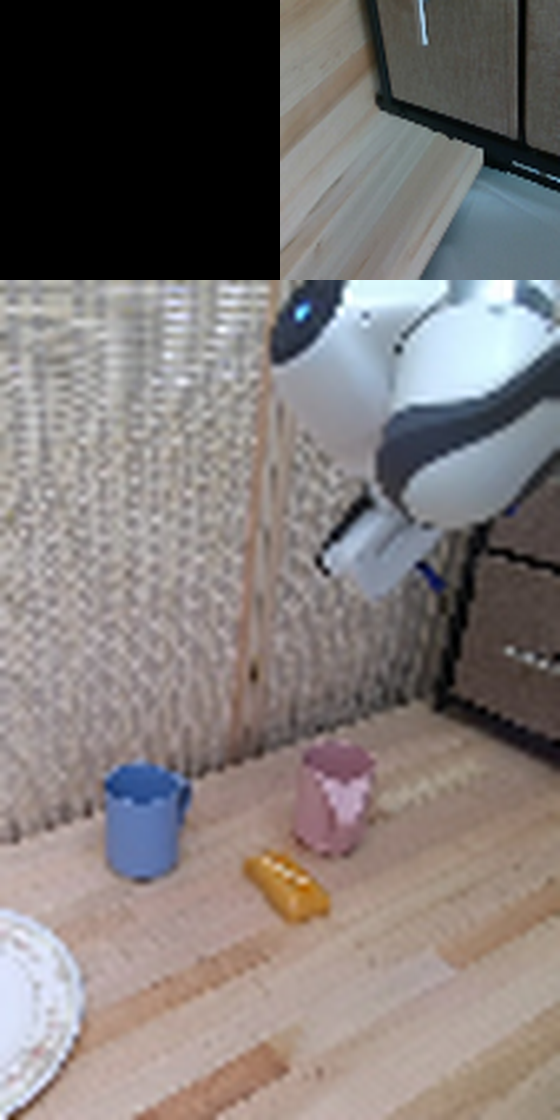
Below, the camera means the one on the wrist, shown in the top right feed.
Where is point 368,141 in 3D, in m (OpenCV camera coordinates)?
(-0.083, 0.002, 0.527)

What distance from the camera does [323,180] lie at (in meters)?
0.47

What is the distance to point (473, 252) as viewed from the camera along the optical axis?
2.233ft

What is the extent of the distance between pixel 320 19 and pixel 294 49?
1.91 inches

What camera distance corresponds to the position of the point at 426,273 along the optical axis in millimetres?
673

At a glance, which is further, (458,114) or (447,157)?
(447,157)

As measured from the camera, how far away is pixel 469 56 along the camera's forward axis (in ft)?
1.25

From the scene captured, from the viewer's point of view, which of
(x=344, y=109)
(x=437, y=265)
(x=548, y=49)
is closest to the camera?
(x=548, y=49)

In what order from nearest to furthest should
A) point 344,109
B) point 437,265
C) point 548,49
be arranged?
point 548,49
point 344,109
point 437,265

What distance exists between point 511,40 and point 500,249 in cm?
41.9

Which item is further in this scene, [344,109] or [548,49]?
[344,109]

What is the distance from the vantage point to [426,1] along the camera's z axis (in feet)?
1.23

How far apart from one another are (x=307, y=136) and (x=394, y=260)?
0.28 metres

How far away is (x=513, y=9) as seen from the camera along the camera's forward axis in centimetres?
32.7

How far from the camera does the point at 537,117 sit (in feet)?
1.17

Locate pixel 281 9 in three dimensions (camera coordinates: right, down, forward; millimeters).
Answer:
(-164, -116, 387)

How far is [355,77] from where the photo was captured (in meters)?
0.49

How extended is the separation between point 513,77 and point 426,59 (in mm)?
119

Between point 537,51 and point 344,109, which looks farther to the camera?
point 344,109

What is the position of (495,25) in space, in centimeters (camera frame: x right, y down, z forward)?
(7.9, -9.1, 34.4)

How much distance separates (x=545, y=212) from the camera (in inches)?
28.00

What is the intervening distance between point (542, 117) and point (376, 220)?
1.065 ft

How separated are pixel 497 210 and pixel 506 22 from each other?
0.46 meters
